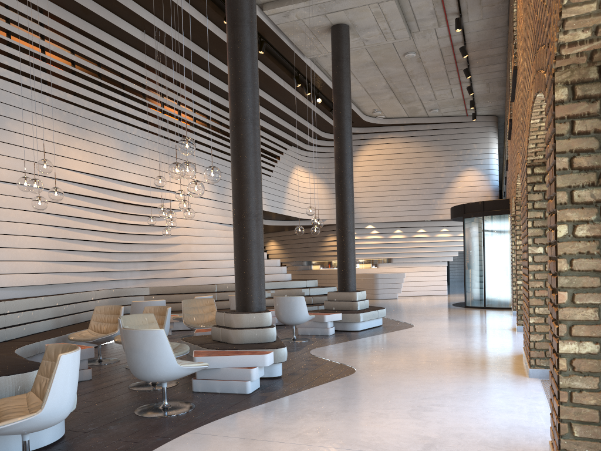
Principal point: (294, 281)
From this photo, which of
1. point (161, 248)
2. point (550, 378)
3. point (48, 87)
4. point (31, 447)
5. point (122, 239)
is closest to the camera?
point (550, 378)

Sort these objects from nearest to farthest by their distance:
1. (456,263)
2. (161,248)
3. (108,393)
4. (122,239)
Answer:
(108,393) → (122,239) → (161,248) → (456,263)

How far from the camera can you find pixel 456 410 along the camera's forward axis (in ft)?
14.1

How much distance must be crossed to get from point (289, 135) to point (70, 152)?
9170 mm

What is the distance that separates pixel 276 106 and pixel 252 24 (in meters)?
7.94

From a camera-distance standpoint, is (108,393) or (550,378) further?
(108,393)

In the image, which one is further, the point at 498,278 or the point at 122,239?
the point at 498,278

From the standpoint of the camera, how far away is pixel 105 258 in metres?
9.70

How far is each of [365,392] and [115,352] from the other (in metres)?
4.63

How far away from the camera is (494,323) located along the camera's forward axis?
10.3 m

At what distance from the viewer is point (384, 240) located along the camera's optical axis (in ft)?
61.7

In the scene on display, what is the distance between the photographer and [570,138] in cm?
270

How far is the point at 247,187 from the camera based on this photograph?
622cm

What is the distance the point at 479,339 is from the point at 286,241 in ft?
45.1

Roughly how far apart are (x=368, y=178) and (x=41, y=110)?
12.2 metres

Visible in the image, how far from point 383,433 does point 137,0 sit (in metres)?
8.27

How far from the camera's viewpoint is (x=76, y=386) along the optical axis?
332 centimetres

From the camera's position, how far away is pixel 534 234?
536 centimetres

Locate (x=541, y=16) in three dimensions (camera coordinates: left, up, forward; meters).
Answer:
(-1.59, 1.70, 3.33)

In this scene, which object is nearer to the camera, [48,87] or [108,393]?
[108,393]

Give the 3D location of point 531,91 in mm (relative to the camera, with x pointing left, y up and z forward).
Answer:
(-2021, 1617, 4414)

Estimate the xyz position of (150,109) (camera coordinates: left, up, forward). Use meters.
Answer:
(2.81, 3.35, 10.09)

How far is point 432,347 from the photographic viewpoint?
7566mm
